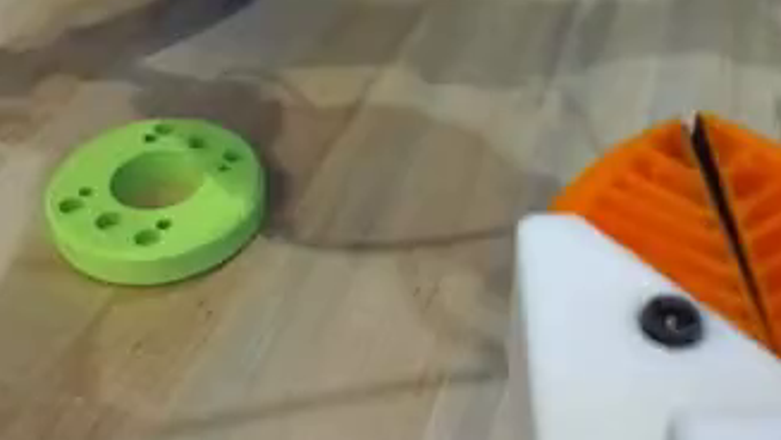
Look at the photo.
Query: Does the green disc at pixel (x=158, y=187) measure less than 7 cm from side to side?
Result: no
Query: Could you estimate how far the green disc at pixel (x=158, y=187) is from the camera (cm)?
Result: about 38.8 cm
